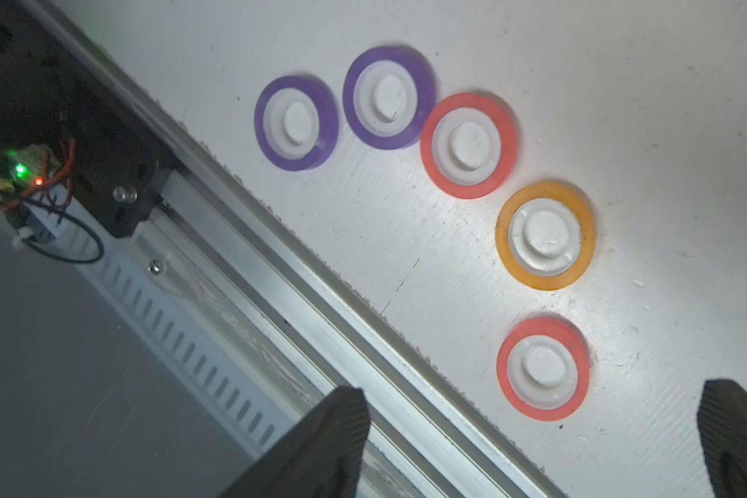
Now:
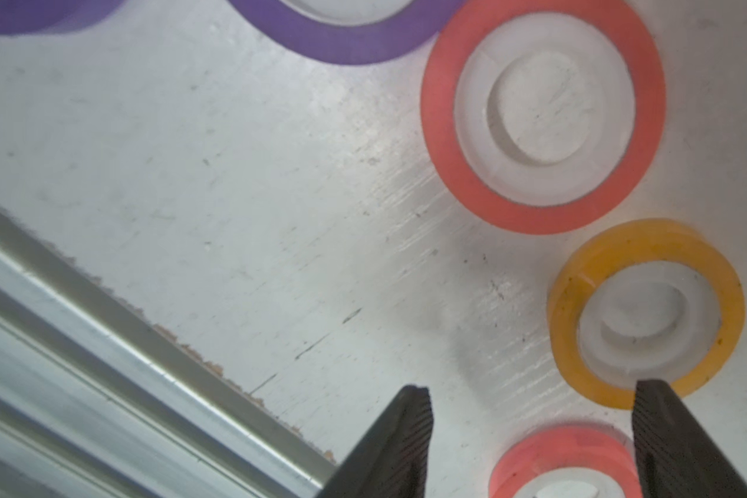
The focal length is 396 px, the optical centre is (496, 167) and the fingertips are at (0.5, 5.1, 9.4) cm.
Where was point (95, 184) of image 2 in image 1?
[323, 221]
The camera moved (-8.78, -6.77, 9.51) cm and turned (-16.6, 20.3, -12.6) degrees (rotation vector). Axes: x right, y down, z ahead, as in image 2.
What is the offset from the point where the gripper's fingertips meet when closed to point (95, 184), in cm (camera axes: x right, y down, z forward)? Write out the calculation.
Same point in image 1: (323, 221)
Lens distortion: small
Corrected for the turn = (323, 221) rotated by (16.6, -20.3, 12.6) degrees = (113, 34)
Parallax in y = 34 - 184 = -150 px
Pixels from centre = 34 - 167 = -133 px
Depth = (focal length · move down - pixels from centre · move ahead) / parallax = (396 · (-6.77) - (-133) · 9.51) / (-150) = (-2680.92 - (-1264.83)) / (-150) = -1416.09 / (-150) = 9.4 cm
Right of the camera = (x - centre x) · depth / focal length = (95 - 496) · 9.4 / 396 = -9.5 cm
Down from the camera = (y - centre y) · depth / focal length = (184 - 167) · 9.4 / 396 = 0.4 cm
From the fingertips = (right, down, depth) - fingertips = (-9.5, 0.4, 9.4) - (0.5, 5.1, 9.4) = (-10.0, -4.7, 0.0) cm
Between the fingers? no
